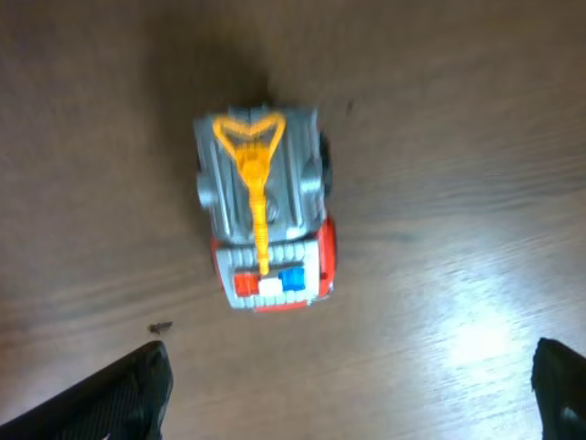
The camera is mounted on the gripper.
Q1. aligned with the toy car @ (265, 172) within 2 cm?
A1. nope

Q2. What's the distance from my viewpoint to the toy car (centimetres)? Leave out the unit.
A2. 14.1

